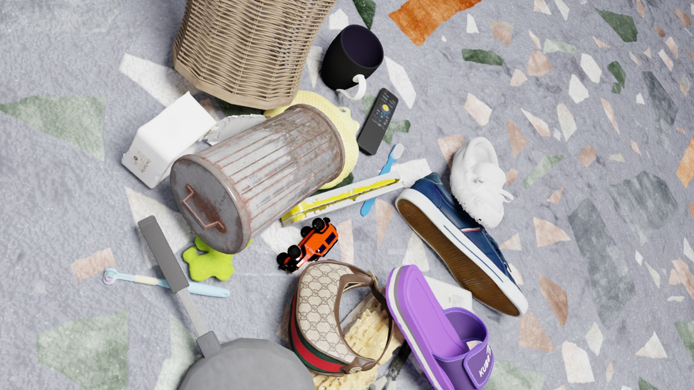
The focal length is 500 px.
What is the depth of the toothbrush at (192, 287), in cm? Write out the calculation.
Edges: (103, 275), (229, 290)
True size parallel to the image plane ~ 16.1 cm
Size in pixels = sqrt((229 - 103)**2 + (290 - 275)**2) = 127 px
Distance from the camera = focal length * true size / size in pixels = 500 * 16.1 / 127 = 63.4 cm
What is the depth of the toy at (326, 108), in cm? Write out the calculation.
Edges: (295, 97), (352, 171)
True size parallel to the image plane ~ 14.8 cm
Size in pixels = sqrt((352 - 295)**2 + (171 - 97)**2) = 93 px
Distance from the camera = focal length * true size / size in pixels = 500 * 14.8 / 93 = 79.6 cm
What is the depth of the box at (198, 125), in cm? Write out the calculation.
Edges: (146, 185), (261, 115)
True size parallel to the image plane ~ 18.0 cm
Size in pixels = sqrt((261 - 146)**2 + (185 - 115)**2) = 135 px
Distance from the camera = focal length * true size / size in pixels = 500 * 18.0 / 135 = 66.7 cm
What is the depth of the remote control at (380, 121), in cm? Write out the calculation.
Edges: (391, 93), (362, 152)
True size parallel to the image plane ~ 11.9 cm
Size in pixels = sqrt((391 - 362)**2 + (152 - 93)**2) = 66 px
Distance from the camera = focal length * true size / size in pixels = 500 * 11.9 / 66 = 90.2 cm
